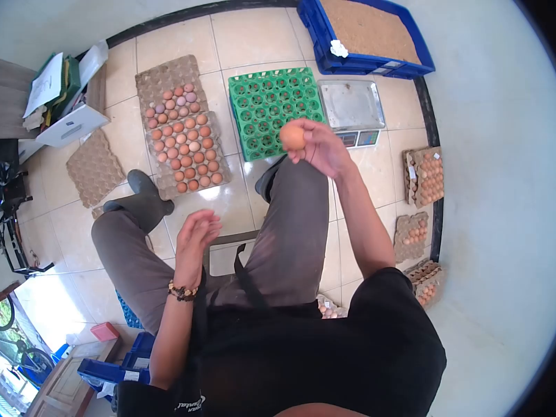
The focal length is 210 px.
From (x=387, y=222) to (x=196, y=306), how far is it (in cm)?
109.5

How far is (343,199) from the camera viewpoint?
15.85 inches

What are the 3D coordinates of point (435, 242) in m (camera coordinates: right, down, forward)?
(1.130, 0.243, 1.200)

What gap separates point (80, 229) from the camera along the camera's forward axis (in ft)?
2.601

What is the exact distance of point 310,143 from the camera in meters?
0.390

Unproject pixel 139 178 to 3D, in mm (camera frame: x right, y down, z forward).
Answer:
(-585, -126, 764)

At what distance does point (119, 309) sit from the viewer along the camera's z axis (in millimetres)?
858

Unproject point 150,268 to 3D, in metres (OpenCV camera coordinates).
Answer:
(-0.274, 0.135, 0.394)

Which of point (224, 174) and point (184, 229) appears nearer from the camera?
point (184, 229)

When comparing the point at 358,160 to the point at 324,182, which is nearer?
the point at 324,182

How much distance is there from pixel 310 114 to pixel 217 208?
1.798ft

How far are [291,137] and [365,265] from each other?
0.281 m

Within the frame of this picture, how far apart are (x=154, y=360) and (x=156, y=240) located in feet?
2.308

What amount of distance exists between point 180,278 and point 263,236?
0.196 meters

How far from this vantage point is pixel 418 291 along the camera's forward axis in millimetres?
1018

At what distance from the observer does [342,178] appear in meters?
0.386

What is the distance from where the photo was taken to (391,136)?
40.47 inches

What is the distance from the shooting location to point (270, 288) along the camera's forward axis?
0.399 metres

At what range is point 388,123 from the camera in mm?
1033

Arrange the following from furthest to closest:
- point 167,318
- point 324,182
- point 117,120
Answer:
point 117,120 > point 324,182 > point 167,318

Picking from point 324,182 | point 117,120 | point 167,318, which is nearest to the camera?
point 167,318

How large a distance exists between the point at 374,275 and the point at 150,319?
1.505 ft
